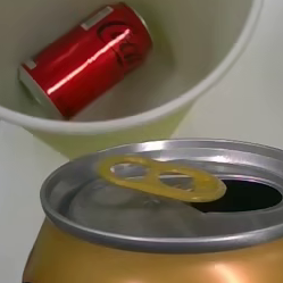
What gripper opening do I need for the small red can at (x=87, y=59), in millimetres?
63 millimetres
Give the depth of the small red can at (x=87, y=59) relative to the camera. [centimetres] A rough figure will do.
40 centimetres
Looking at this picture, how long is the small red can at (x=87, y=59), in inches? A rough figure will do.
5 inches
